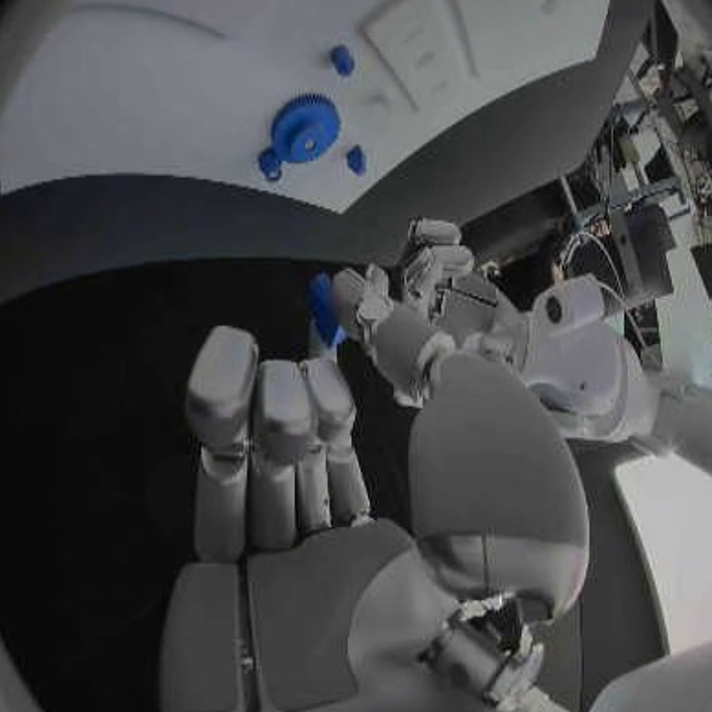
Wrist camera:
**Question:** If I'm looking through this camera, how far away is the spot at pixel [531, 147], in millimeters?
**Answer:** 309 mm

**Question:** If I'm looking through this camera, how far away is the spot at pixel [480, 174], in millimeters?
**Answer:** 382 mm

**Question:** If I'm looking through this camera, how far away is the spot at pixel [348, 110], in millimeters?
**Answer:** 187 mm

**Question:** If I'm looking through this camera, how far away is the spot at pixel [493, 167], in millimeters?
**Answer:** 364 mm

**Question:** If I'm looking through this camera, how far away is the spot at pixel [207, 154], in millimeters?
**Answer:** 164 mm

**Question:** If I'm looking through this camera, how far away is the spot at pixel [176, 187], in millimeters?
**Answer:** 177 mm

